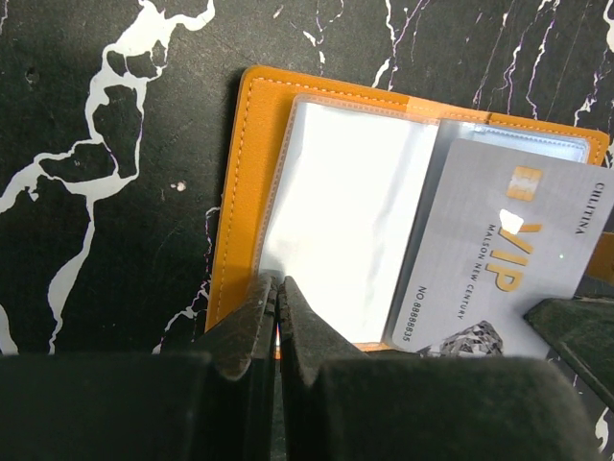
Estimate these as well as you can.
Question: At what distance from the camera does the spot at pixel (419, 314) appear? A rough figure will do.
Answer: 17 cm.

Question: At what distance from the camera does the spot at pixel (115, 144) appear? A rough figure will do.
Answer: 12 cm.

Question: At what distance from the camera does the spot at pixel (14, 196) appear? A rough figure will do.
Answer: 11 cm.

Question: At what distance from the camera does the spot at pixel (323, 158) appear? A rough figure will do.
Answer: 14 cm.

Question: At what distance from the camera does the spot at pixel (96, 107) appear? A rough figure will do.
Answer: 11 cm.

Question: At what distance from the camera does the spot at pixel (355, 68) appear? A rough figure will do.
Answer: 14 cm.

